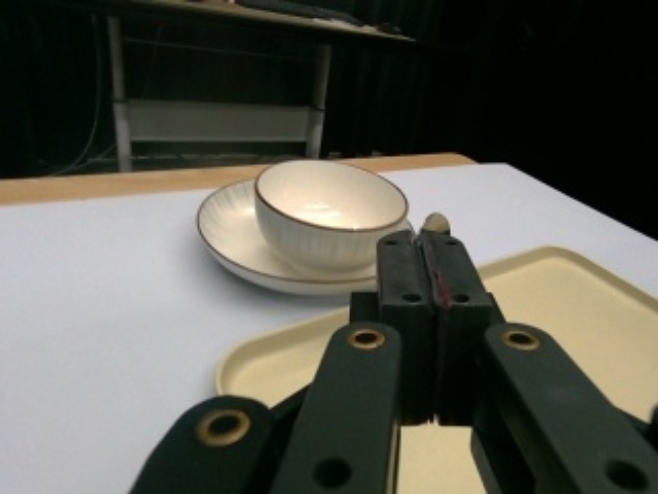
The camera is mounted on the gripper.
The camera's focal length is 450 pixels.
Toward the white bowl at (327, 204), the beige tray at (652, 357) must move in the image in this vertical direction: up.
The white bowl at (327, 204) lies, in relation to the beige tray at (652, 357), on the left side of it in the image.
